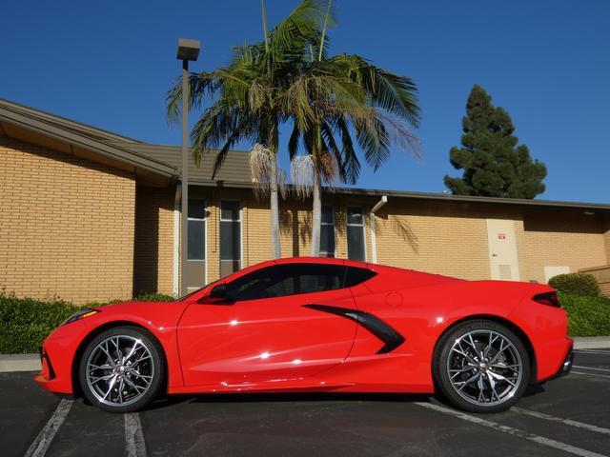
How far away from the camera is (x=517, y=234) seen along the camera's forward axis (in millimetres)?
17188

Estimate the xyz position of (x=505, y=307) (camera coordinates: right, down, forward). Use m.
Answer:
(1.67, 0.66, 4.34)

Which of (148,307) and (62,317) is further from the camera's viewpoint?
(62,317)

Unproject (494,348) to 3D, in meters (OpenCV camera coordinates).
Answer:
(1.55, 0.99, 4.28)

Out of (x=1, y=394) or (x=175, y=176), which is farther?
(x=175, y=176)

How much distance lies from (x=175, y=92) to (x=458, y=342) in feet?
32.6

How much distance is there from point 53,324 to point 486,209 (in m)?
13.1

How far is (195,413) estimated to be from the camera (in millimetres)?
4262

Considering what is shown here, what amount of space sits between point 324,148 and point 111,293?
6.03 meters

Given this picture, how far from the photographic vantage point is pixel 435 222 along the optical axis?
1634 centimetres

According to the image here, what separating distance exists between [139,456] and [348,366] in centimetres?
171

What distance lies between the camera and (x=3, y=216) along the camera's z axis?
36.2 ft

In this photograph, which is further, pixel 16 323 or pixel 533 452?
pixel 16 323

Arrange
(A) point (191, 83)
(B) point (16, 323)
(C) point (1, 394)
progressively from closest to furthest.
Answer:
(C) point (1, 394), (B) point (16, 323), (A) point (191, 83)

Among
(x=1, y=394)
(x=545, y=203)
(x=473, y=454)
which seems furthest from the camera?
(x=545, y=203)

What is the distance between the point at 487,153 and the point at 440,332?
118 feet

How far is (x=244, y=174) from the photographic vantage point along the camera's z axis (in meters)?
16.6

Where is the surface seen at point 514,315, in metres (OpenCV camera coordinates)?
(1.72, 0.72, 4.30)

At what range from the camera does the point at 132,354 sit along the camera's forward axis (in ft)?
14.1

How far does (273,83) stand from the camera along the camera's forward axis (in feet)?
39.8

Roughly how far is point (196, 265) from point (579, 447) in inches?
454

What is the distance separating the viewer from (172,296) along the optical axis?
41.0 ft

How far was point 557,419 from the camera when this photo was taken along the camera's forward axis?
3.96 meters
